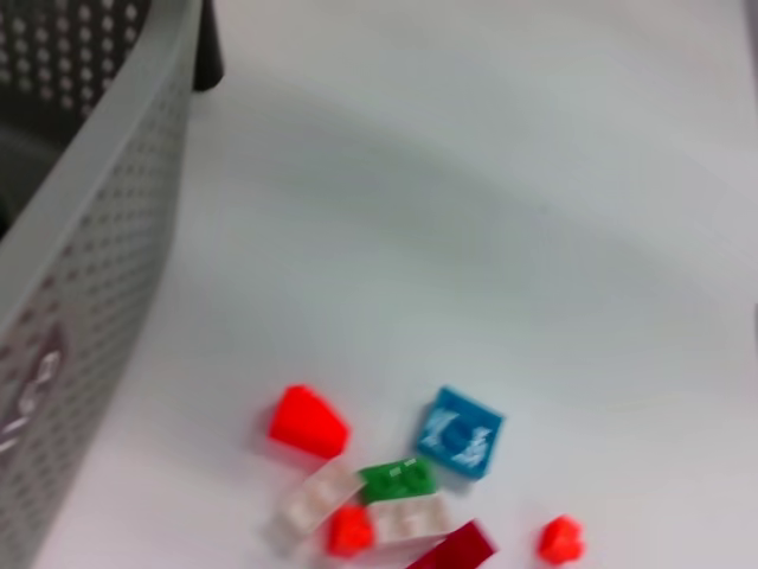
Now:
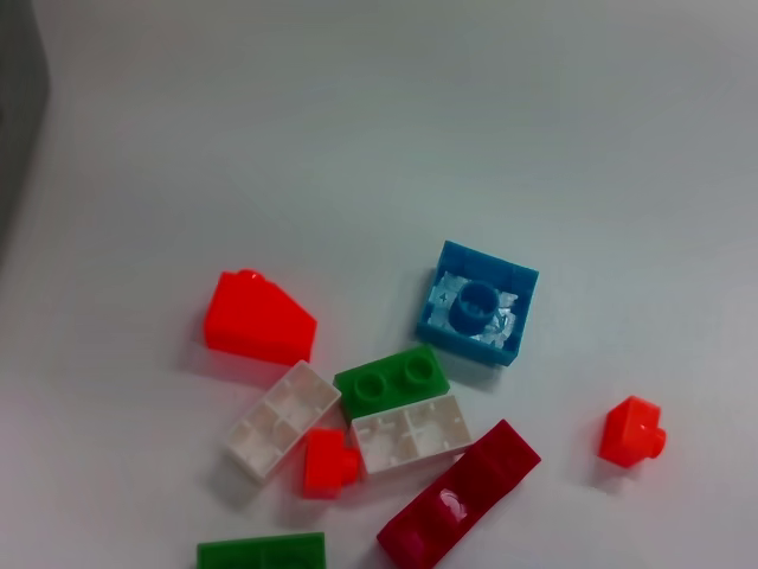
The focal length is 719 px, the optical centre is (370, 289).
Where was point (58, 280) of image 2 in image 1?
[169, 375]
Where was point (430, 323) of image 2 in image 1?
[427, 441]
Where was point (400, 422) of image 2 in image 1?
[402, 510]
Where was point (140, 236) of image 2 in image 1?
[228, 350]
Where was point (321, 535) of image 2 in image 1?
out of view
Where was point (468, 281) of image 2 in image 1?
[456, 415]
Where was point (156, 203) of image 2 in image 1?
[242, 327]
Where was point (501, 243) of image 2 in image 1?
[482, 389]
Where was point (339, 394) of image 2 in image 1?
[361, 484]
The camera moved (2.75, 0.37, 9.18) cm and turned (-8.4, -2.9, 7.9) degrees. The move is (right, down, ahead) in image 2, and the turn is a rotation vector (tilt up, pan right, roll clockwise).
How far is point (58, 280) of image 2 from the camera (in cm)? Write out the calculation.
Same point in image 1: (169, 375)
Lens distortion: small
Corrected for the turn = (169, 375) rotated by (8.4, 2.9, -7.9) degrees = (216, 293)
Shift in x = 216 − 58 = 158 px
Pixels from centre = 216 − 370 = -154 px
Depth = (focal length × move right − pixels from centre × move ahead) / shift = (719 × 2.75 − (-154) × 9.18) / 158 = (1977.25 − (-1413.72)) / 158 = 3390.97 / 158 = 21.5 cm
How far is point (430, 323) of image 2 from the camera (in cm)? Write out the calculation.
Same point in image 1: (427, 441)
Lens distortion: small
Corrected for the turn = (427, 441) rotated by (8.4, 2.9, -7.9) degrees = (475, 323)
Shift in x = 475 − 430 = 45 px
Pixels from centre = 475 − 370 = 105 px
Depth = (focal length × move right − pixels from centre × move ahead) / shift = (719 × 2.75 − 105 × 9.18) / 45 = (1977.25 − 963.9) / 45 = 1013.35 / 45 = 22.5 cm
